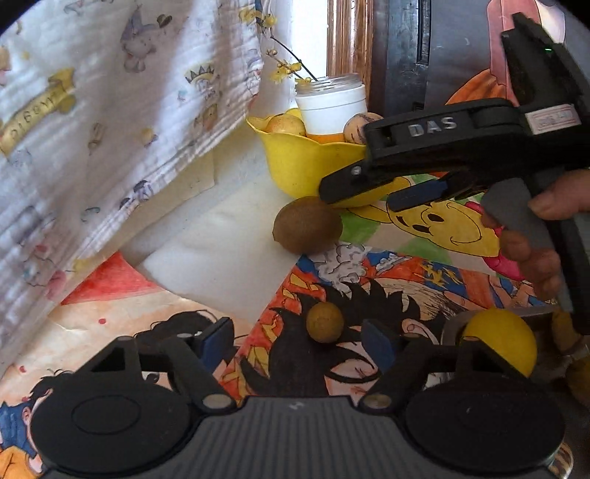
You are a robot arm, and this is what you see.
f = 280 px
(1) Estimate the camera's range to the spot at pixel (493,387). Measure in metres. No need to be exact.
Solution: 0.05 m
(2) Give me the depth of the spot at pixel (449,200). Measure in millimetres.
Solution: 366 mm
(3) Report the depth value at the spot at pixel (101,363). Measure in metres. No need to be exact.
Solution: 0.07 m
